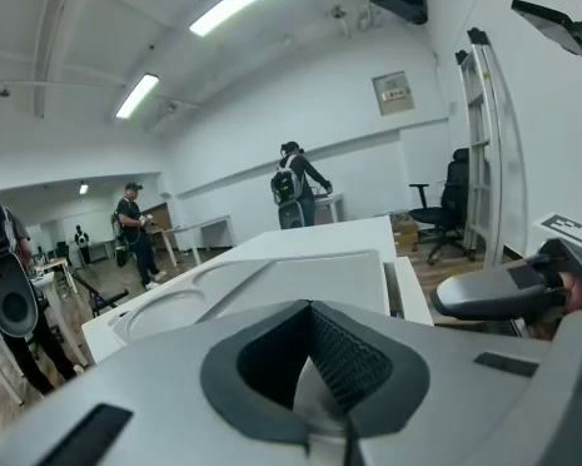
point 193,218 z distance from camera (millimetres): 4013
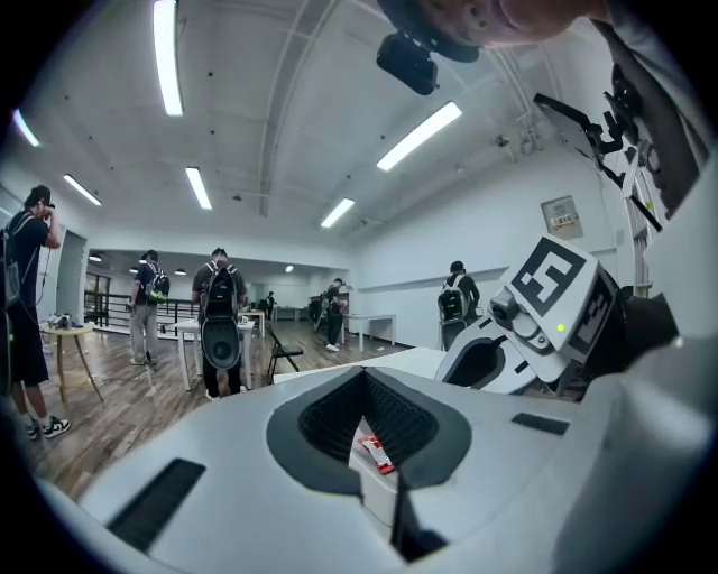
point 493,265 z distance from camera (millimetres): 2048
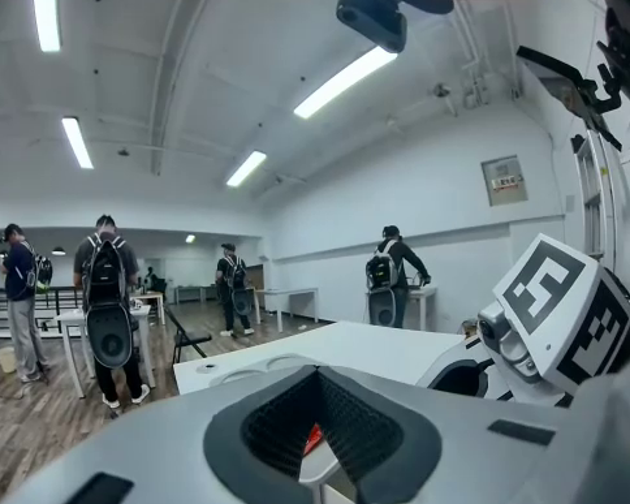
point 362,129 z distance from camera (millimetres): 2552
